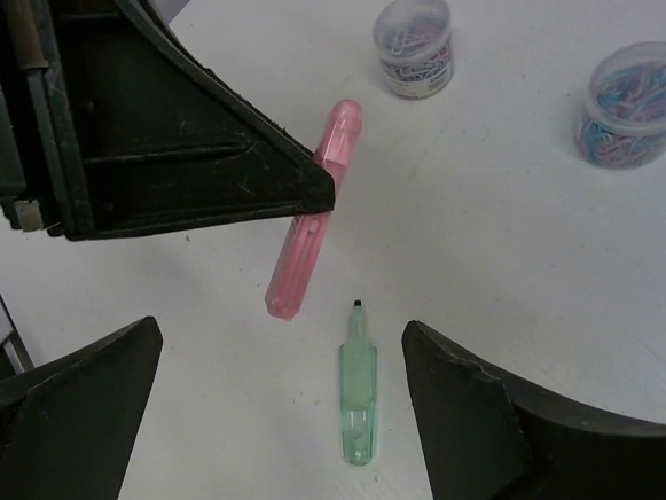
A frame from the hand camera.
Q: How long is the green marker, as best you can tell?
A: ~12 cm
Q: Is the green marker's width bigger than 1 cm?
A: Yep
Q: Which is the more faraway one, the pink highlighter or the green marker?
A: The green marker
